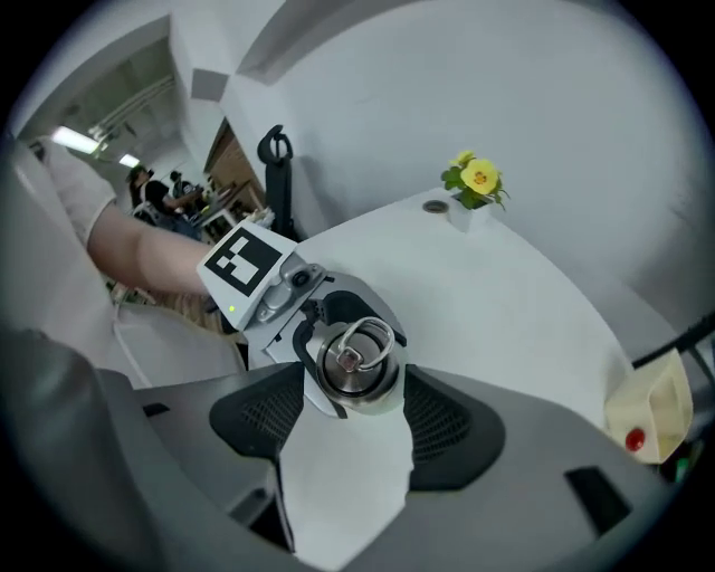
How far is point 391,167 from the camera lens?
1.990 feet

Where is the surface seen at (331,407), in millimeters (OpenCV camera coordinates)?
(-22, 101, 120)

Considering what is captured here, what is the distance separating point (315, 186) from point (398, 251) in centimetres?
99.4

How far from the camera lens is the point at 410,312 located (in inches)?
9.92

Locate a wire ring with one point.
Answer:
(363, 334)

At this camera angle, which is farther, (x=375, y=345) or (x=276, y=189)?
(x=276, y=189)

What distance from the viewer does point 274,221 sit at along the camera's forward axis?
709 mm

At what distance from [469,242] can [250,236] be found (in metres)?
0.367

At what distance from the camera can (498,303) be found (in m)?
0.219

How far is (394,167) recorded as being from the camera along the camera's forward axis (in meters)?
0.597

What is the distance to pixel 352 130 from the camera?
56.1 centimetres

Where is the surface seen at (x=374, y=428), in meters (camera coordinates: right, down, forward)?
(0.020, 0.176, 0.169)

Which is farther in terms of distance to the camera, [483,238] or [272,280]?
[483,238]

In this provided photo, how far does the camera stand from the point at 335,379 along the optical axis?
94mm

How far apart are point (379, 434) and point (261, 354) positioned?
232 mm

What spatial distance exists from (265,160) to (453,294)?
862 mm

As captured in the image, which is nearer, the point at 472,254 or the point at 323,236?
the point at 472,254

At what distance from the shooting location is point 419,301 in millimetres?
259
